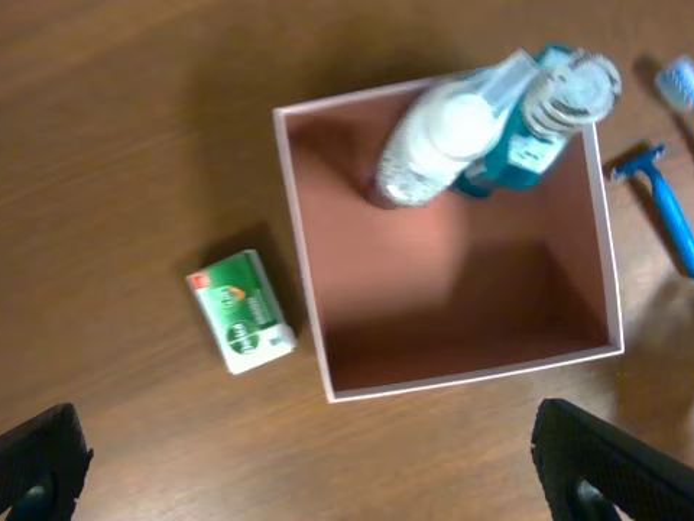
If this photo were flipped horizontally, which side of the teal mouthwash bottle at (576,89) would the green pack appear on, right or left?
right
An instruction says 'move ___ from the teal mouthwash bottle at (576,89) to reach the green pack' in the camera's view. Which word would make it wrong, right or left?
right
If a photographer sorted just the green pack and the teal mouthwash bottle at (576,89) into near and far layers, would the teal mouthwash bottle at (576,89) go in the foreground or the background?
the foreground
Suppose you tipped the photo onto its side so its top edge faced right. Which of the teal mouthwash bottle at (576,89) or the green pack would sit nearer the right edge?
the teal mouthwash bottle
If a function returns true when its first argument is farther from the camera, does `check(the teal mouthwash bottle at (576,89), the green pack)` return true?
no
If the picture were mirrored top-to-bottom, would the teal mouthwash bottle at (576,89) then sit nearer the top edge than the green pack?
no
